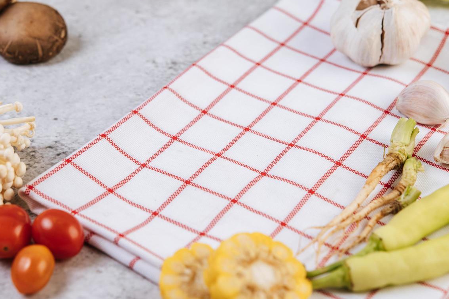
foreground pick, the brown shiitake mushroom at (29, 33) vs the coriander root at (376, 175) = the coriander root
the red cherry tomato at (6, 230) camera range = 422 mm
